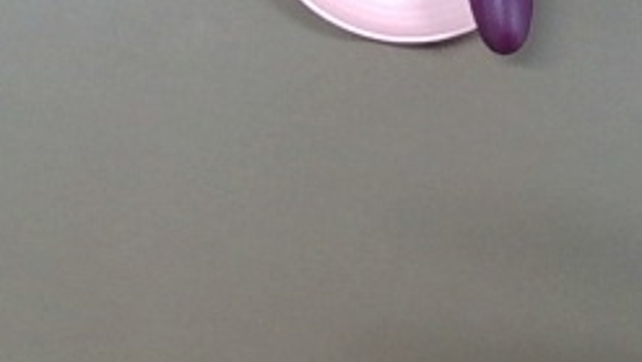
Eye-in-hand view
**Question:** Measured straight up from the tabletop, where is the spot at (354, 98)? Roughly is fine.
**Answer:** 0 cm

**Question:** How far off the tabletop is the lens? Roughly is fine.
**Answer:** 64 cm

